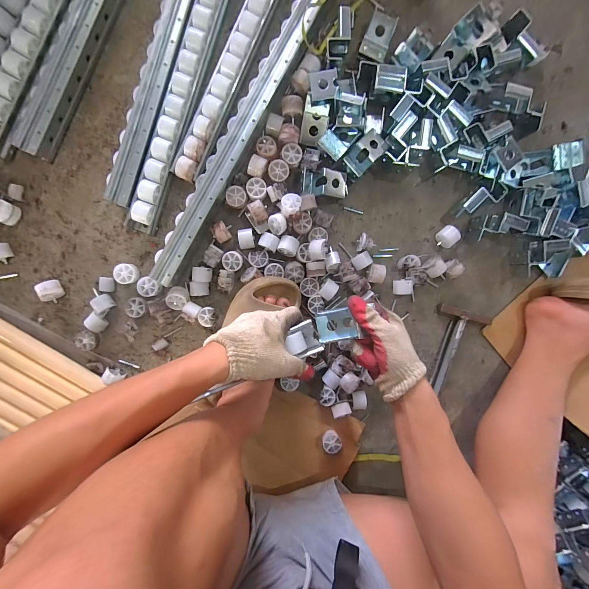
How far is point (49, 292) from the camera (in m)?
0.485
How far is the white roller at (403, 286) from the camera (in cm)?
54.2
